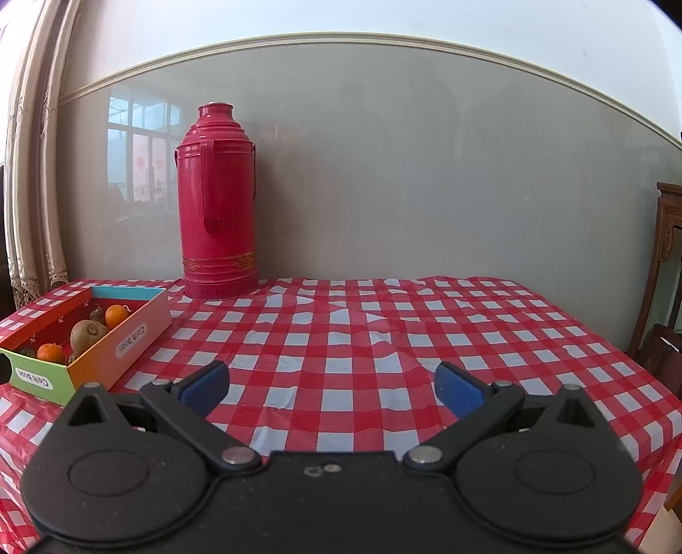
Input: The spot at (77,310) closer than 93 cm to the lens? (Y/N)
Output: Y.
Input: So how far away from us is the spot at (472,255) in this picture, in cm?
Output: 66 cm.
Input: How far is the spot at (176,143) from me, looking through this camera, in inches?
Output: 23 in.
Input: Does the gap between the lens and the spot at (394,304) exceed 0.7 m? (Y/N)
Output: N.
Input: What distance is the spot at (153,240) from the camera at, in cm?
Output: 66 cm.
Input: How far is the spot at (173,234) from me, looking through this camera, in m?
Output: 0.65 m.
